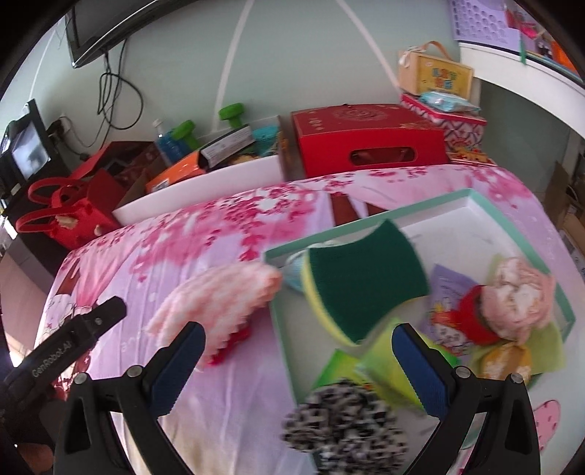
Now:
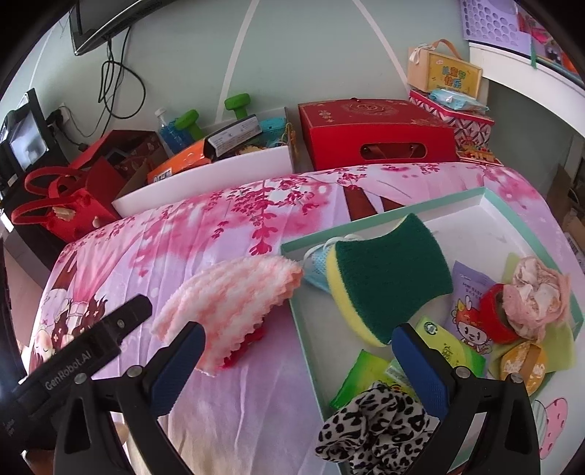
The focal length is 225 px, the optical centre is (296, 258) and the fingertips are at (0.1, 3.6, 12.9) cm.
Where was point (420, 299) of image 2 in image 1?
[391, 301]
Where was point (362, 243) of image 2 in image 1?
[334, 249]
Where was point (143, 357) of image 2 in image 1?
[142, 356]
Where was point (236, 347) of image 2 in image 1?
[221, 345]
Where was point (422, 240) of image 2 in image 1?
[397, 245]
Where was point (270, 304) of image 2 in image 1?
[252, 306]
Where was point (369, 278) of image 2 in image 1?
[339, 282]
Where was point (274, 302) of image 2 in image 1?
[255, 304]
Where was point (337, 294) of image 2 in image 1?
[311, 297]
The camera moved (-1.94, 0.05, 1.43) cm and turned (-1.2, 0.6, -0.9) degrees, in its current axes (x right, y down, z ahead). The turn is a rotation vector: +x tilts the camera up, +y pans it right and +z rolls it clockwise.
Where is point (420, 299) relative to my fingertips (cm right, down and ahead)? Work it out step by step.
Match in image 1: (391, 301)
Lens distortion: too large to triangulate
Depth by eye ~ 13.8 cm
Right of the camera ~ 8.6 cm
Down from the camera ~ 2.9 cm
From the fingertips = (right, down, depth) - fingertips = (8.6, 2.9, 13.8) - (0.1, 3.6, 12.9) = (8.5, -0.7, 0.9) cm
Is that point where the fingertips would close? no
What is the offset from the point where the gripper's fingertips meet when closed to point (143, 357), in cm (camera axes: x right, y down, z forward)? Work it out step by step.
Match in image 1: (142, 356)
Lens distortion: too large to triangulate
Depth by eye ~ 18.1 cm
Right of the camera ~ -16.1 cm
Down from the camera ~ 10.5 cm
From the fingertips = (right, down, depth) - fingertips = (-16.1, 10.5, 18.1) - (0.1, 3.6, 12.9) = (-16.2, 6.9, 5.2) cm
Is that point where the fingertips would close? no
